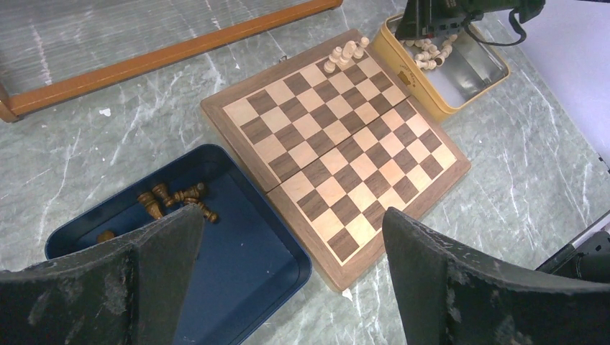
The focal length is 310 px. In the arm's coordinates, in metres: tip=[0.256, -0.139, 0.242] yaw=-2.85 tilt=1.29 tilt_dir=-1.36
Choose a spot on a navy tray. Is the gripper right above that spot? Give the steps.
Navy tray: pixel (238, 273)
Going straight down, the gripper lands at: (243, 264)
Offset right in the picture: about -0.004 m
Offset up in the picture: about -0.010 m
Picture right, in the arm's axes = (cos(yaw), sin(yaw)) = (cos(-2.85), sin(-2.85)) = (-0.958, -0.287)
Picture up, in the arm's axes = (-sin(yaw), cos(yaw)) = (0.287, -0.958)
Move = offset right * picture right + offset up * picture up = -0.004 * (-0.958, -0.287) + (-0.010) * (0.287, -0.958) = (0.001, 0.011) m
Goal = tip + move = (0.256, -0.139) + (0.001, 0.011) = (0.257, -0.128) m
Distance to move = sqrt(0.001^2 + 0.011^2) = 0.011 m
Lined up (within 0.02 m)? 0.011 < 0.02, so yes
